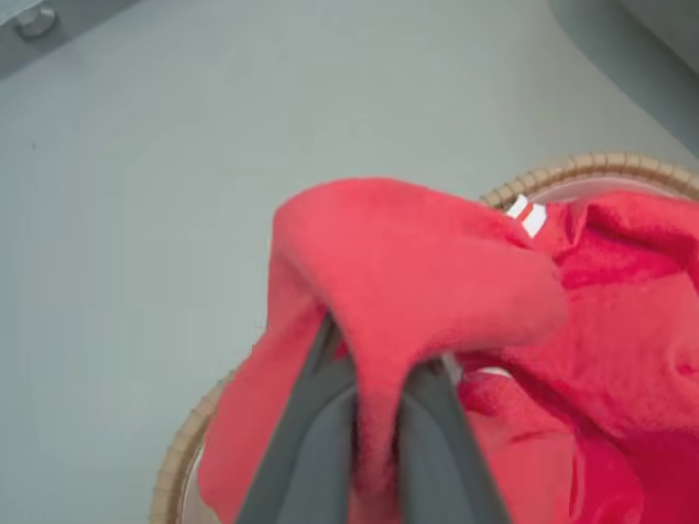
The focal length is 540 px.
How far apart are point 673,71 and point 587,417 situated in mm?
362

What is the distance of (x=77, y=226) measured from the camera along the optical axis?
1.380 feet

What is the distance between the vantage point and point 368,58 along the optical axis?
0.460 metres

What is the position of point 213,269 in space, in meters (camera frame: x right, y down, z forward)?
(-0.101, 0.005, 0.402)

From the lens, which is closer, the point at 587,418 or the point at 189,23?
the point at 587,418

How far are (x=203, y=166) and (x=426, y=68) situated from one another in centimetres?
20.4

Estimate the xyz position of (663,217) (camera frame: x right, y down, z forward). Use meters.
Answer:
(0.133, -0.019, 0.221)

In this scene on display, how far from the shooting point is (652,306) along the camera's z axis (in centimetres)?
20.8

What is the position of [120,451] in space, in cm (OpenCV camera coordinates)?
(-15.4, 12.9, 36.1)

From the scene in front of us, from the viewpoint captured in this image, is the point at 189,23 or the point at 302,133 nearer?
the point at 302,133

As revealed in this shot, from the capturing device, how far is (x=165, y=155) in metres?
0.438

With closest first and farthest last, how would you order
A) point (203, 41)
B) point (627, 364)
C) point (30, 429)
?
point (627, 364) → point (30, 429) → point (203, 41)

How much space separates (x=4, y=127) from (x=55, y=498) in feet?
1.020

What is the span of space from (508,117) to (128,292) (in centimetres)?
32.7

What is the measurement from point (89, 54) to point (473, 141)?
350mm

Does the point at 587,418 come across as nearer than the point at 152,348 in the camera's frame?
Yes

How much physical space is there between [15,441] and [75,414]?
4.5 centimetres

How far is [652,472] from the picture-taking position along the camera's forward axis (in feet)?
0.697

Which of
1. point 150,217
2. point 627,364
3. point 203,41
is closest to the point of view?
point 627,364

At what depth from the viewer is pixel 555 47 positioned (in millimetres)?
453

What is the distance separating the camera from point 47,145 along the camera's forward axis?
1.472 ft

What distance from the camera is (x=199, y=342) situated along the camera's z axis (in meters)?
0.383

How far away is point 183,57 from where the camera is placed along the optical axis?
0.472 m
